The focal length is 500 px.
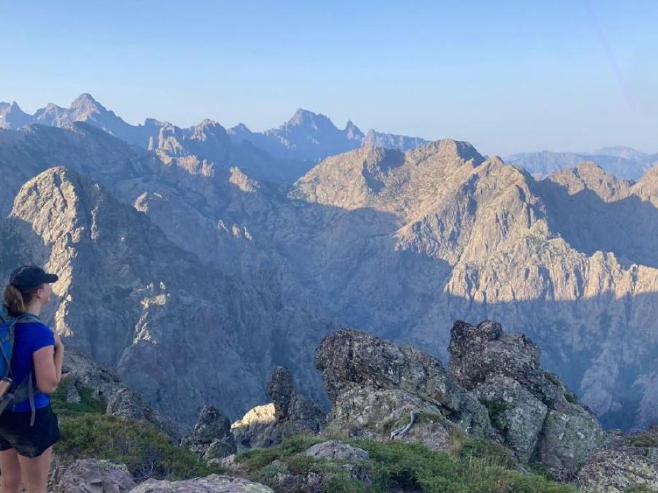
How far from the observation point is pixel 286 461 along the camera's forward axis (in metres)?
13.7

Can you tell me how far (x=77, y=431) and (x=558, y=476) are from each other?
18.3m

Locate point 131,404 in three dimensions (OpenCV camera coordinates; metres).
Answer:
(-16.62, 13.39, 43.01)

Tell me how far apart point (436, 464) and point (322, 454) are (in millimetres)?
3361

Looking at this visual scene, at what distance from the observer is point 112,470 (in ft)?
42.4

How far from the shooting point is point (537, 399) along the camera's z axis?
29.9 meters

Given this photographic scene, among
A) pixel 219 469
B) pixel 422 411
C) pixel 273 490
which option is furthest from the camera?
pixel 422 411

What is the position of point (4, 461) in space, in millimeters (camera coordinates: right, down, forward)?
(-5504, 3672, 8793)

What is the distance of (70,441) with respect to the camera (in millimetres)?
17430

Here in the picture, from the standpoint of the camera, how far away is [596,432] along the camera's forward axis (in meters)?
27.6

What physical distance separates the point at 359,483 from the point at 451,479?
276 cm

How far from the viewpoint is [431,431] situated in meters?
21.4

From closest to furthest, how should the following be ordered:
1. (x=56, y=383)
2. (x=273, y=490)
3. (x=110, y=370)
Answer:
(x=56, y=383)
(x=273, y=490)
(x=110, y=370)

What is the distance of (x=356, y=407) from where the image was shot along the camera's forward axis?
26.5 m

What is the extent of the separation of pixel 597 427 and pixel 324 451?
2133 centimetres

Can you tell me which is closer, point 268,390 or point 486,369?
point 486,369

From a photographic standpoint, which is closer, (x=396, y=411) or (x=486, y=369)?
(x=396, y=411)

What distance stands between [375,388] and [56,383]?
23397 millimetres

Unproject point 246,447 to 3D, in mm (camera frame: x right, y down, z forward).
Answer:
(-8608, 21328, 53164)

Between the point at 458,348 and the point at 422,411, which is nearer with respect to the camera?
the point at 422,411

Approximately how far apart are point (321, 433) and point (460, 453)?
9698 millimetres

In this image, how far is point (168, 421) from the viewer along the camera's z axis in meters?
51.5

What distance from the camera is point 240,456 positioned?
58.0 ft
